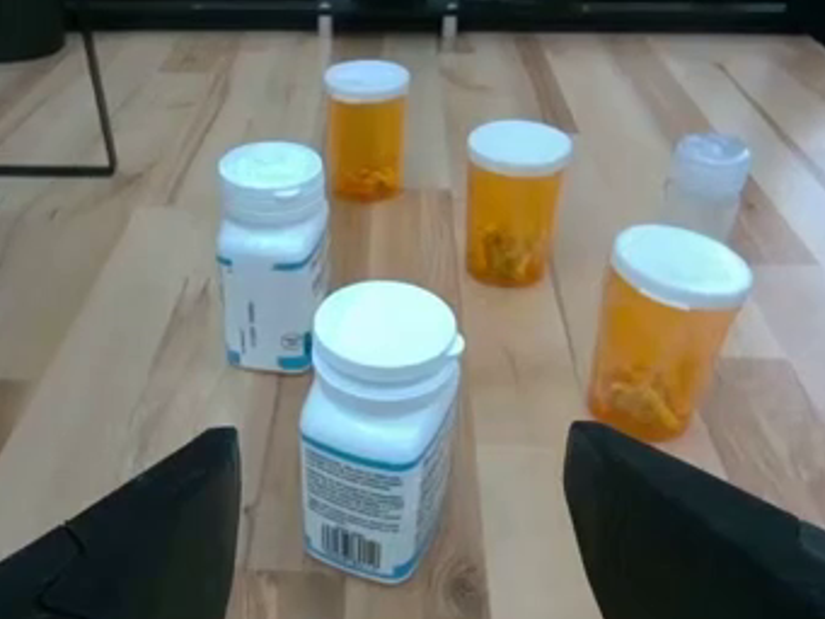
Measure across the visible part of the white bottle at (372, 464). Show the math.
Actual size ≈ 9.0 cm
Endpoints: (359, 573), (395, 283)
Size in the image = sqrt((395 - 359)^2 + (573 - 283)^2) = 292 px
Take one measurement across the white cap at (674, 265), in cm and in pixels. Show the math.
Actual size ≈ 4.3 cm
Endpoints: (616, 246), (749, 291)
Size in the image = sqrt((749 - 616)^2 + (291 - 246)^2) = 140 px
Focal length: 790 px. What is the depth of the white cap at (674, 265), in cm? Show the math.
Depth = focal length * actual size / size in the image = 790 * 4.3 / 140 = 24.3 cm
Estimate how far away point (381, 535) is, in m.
0.229
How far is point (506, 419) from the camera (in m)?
0.302
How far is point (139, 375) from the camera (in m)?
0.325
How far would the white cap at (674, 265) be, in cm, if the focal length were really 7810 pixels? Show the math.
Depth = focal length * actual size / size in the image = 7810 * 4.3 / 140 = 239.9 cm
